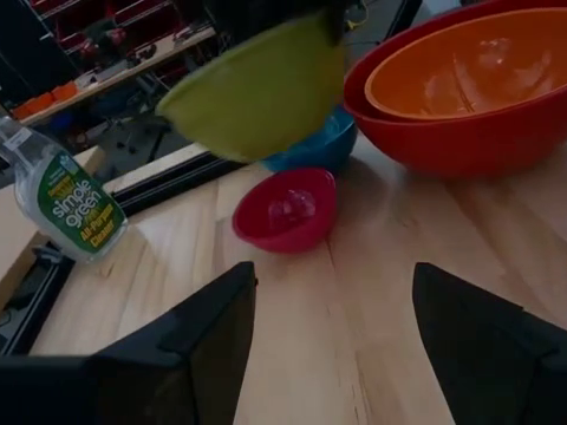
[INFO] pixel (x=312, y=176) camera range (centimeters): 41.6
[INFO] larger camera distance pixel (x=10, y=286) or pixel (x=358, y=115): pixel (x=10, y=286)
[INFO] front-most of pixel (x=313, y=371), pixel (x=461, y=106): pixel (x=313, y=371)
